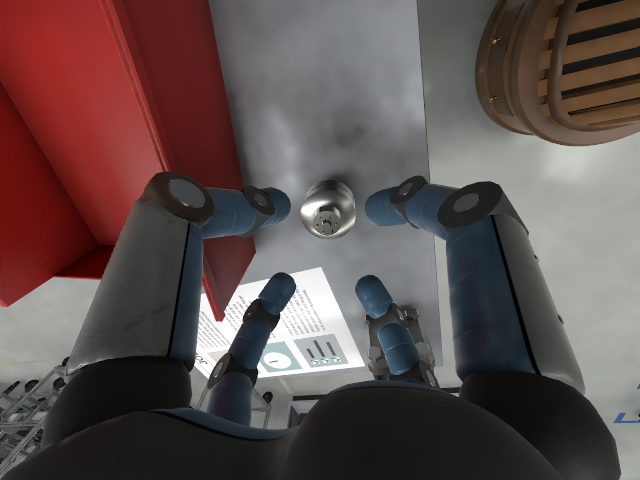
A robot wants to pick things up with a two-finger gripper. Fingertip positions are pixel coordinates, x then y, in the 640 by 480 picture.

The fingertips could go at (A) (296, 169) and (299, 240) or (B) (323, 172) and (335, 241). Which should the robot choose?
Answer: B

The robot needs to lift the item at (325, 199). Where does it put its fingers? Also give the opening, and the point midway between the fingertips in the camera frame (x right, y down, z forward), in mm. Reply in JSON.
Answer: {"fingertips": [[292, 205], [366, 214]], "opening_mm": 71, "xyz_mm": [9, -28, 229]}

